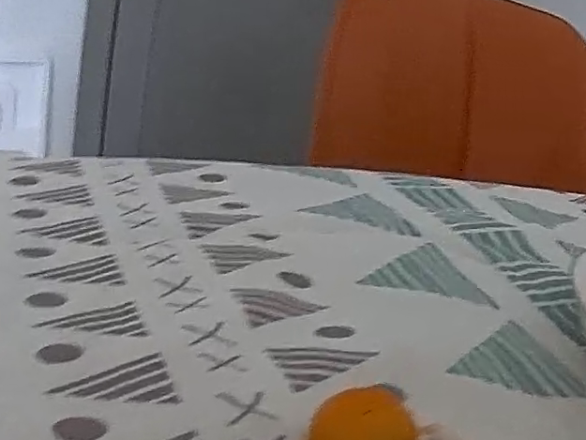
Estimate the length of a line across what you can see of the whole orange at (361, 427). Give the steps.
Physical size ≈ 3.6 cm
Opposite edges: (311, 424), (416, 431)
Apparent size = √((416 - 311)² + (431 - 424)²) = 105 px
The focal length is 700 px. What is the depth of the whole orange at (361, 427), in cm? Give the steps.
Distance from the camera = focal length × physical size / apparent size = 700 × 3.6 / 105 = 24.0 cm
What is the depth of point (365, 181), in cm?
51.2
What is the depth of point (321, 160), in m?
0.694
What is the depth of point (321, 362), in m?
0.295
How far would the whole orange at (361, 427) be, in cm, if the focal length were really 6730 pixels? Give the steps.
Distance from the camera = focal length × physical size / apparent size = 6730 × 3.6 / 105 = 230.7 cm
